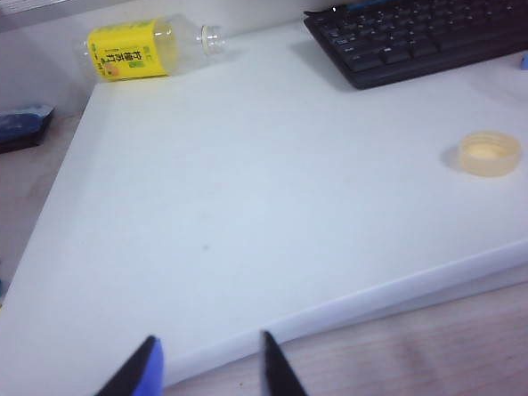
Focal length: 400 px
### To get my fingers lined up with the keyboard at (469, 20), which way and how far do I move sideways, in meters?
0.209 meters right, roughly.

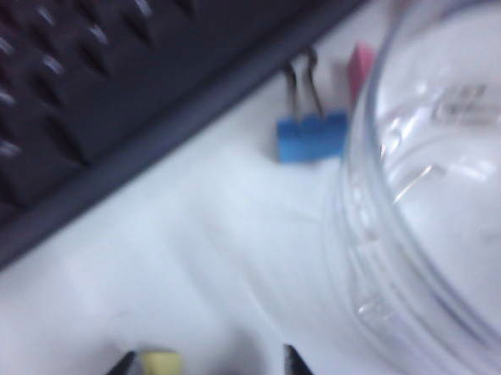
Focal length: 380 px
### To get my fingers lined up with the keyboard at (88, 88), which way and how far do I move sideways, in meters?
0.047 meters left, roughly.

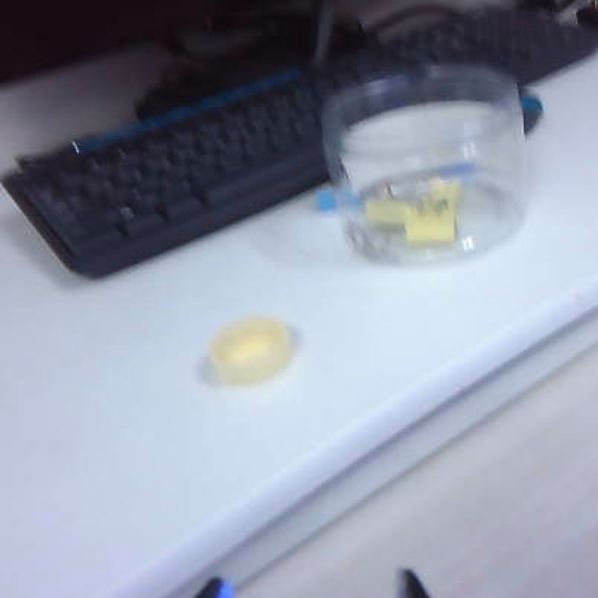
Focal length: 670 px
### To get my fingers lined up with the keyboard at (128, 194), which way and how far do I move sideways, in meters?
0.145 meters left, roughly.

